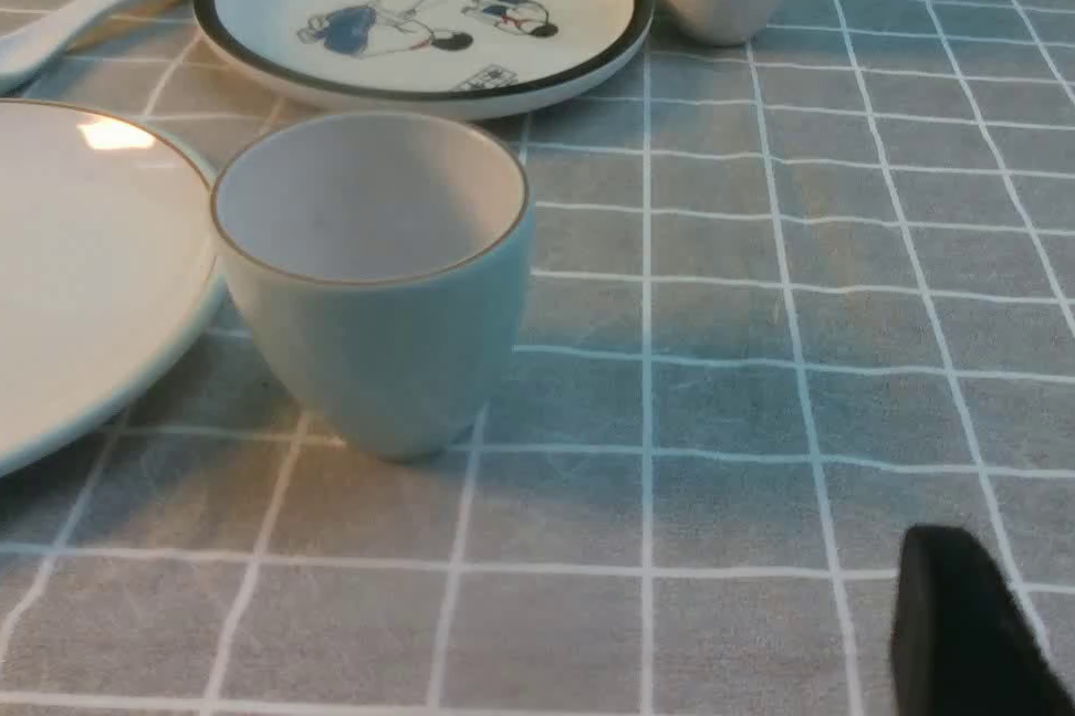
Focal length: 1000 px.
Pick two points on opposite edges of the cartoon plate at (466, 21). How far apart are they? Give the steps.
Physical span ≈ 17.8 cm
Edge pixels: (199, 19), (650, 19)
Span in the image = 650 - 199 = 451 px
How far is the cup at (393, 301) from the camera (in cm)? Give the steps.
Physical span ≈ 9.0 cm
Edge pixels: (346, 114), (431, 451)
Span in the image = sqrt((431 - 346)^2 + (451 - 114)^2) = 348 px
Depth = focal length * physical span / span in the image = 1000 * 9.0 / 348 = 25.9 cm
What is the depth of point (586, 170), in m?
0.381
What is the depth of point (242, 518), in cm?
25.5
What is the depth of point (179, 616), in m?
0.234
